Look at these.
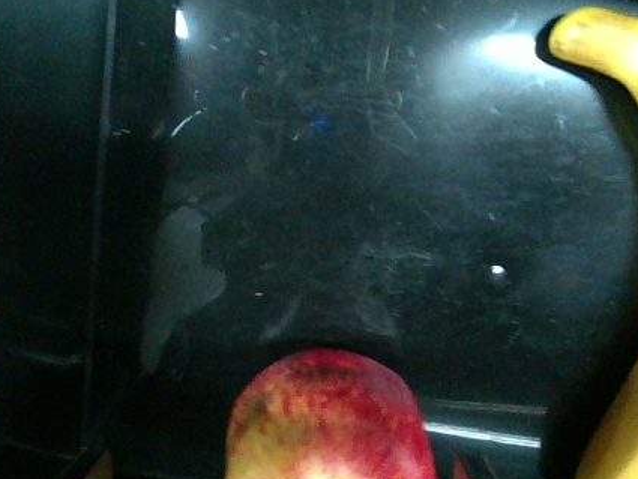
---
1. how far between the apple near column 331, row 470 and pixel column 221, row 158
around 113 millimetres
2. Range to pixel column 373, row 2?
around 197 millimetres
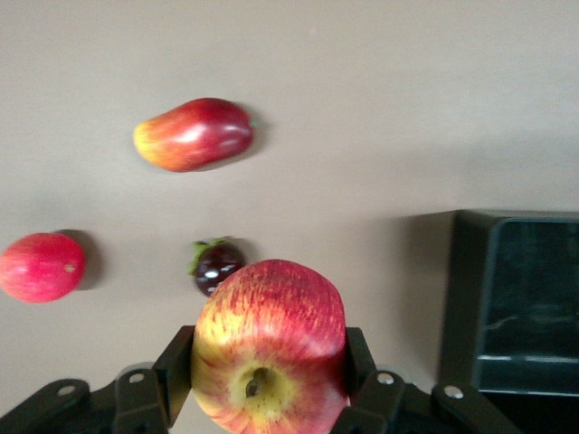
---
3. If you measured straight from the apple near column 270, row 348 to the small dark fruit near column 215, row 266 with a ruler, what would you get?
around 240 millimetres
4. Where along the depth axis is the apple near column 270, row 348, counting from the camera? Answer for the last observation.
around 130 millimetres
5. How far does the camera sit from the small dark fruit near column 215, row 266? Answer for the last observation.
around 359 millimetres
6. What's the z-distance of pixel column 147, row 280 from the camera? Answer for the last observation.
around 419 millimetres
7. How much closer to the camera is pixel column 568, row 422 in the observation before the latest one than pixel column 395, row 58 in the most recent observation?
127 millimetres
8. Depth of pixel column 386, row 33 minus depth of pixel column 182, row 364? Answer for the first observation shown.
around -30 millimetres
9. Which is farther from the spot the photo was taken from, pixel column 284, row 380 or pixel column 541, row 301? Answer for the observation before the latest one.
pixel column 541, row 301
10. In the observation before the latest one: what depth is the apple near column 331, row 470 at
around 165 millimetres
